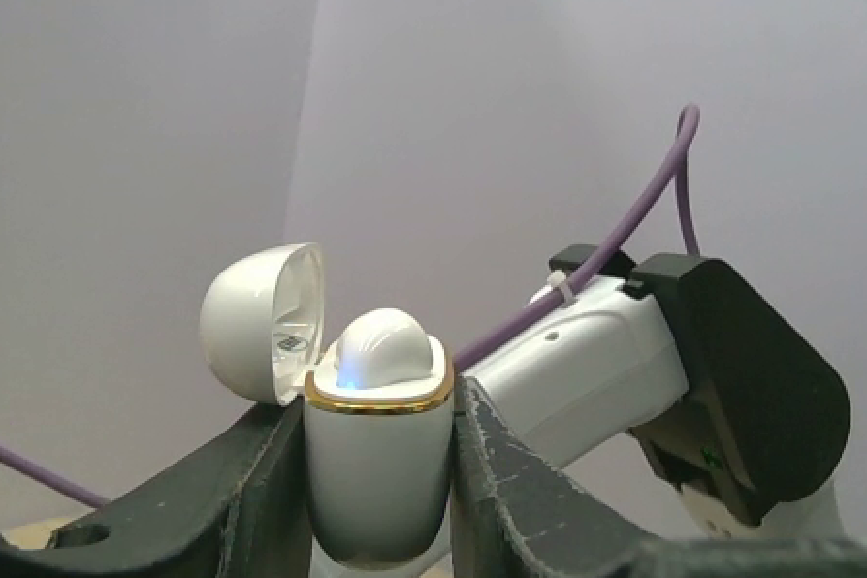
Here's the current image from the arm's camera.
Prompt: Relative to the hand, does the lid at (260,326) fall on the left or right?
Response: left

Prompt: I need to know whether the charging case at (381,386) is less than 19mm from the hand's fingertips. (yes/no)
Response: no

